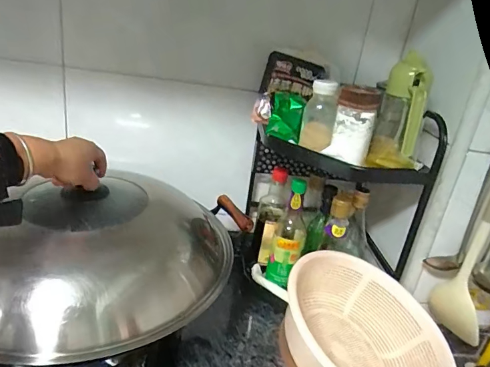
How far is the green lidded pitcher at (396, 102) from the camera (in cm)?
62.3
